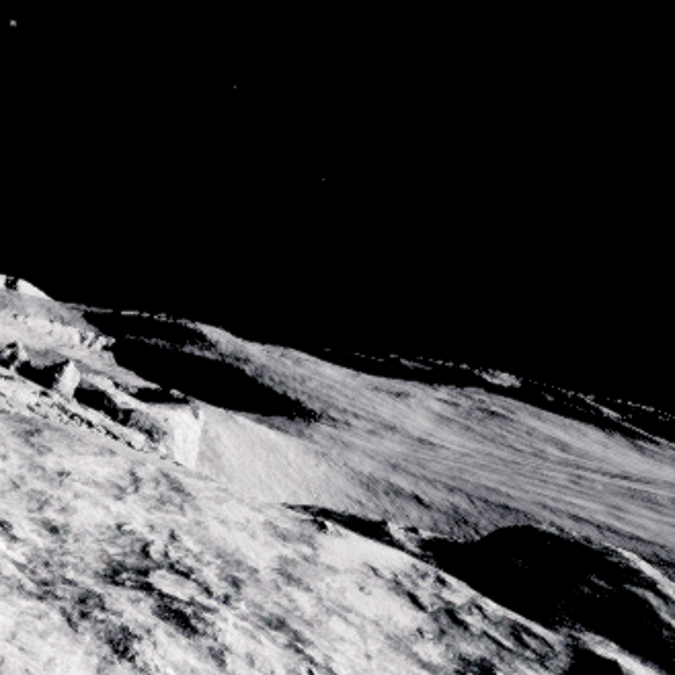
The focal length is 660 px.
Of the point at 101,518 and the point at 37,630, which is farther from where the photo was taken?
the point at 101,518

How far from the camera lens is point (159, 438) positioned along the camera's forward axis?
50559 millimetres

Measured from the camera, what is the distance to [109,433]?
2882cm

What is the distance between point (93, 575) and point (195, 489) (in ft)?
16.8

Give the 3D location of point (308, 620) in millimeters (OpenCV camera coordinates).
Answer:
(-441, 3675, 8546)

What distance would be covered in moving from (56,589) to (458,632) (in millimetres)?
6786

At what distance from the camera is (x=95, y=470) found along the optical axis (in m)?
10.7

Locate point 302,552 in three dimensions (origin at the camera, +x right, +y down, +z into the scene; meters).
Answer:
(-0.68, 3.67, 11.15)

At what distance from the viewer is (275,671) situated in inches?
251

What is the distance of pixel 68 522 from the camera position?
8190mm

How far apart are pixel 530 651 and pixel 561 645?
0.90 meters

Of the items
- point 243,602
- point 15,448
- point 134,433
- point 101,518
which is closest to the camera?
point 243,602

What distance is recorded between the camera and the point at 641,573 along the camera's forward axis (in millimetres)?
15272

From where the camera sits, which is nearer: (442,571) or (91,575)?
(91,575)

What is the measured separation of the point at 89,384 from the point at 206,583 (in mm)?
45779

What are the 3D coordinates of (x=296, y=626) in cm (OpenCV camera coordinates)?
(-57, 358, 812)

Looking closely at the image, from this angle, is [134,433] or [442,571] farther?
[134,433]

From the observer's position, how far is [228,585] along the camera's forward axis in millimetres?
8330

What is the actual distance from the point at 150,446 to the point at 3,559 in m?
28.1

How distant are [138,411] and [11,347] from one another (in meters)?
13.5

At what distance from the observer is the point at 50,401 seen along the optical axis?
28.4 meters

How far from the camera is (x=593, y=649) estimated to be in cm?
1178

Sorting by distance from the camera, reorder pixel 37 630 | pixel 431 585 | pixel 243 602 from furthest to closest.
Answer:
pixel 431 585
pixel 243 602
pixel 37 630
